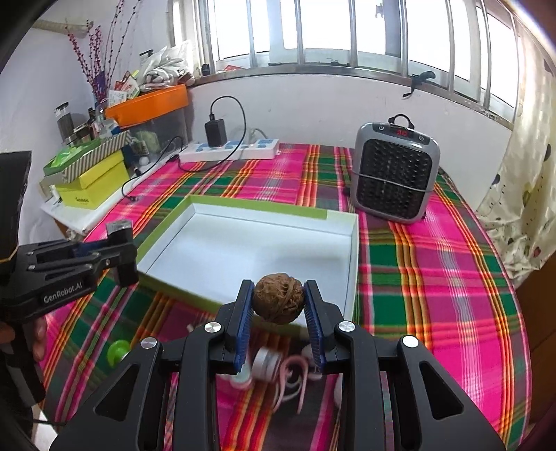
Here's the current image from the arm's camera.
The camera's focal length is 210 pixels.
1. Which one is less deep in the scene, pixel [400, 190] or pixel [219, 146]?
pixel [400, 190]
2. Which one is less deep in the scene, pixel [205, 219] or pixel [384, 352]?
pixel [384, 352]
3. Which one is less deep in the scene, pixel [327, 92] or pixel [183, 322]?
pixel [183, 322]
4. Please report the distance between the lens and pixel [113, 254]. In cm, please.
14.5 cm
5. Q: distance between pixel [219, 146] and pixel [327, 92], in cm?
31.5 cm
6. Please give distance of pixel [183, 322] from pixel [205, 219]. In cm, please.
16.3 cm
